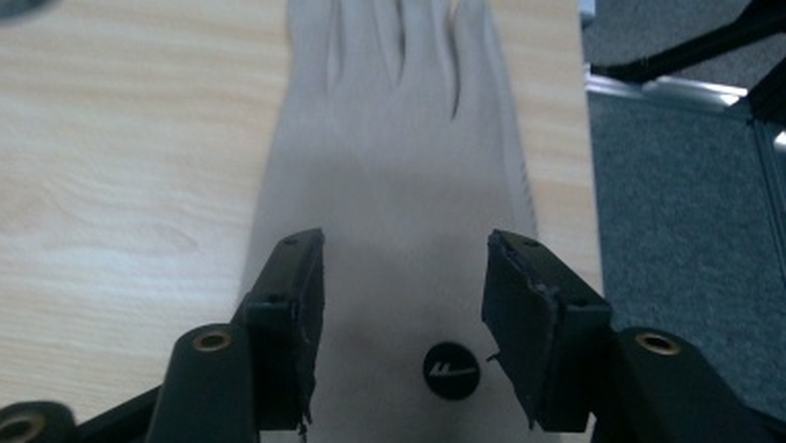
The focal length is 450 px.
Query: Does the small round black badge located at (451, 369) stretch wider than 1 inch?
[a] No
[b] Yes
Result: [a]
Query: Estimate the distance from the camera to the small round black badge located at (451, 369).
[a] 8.2 inches
[b] 5.0 inches
Result: [b]
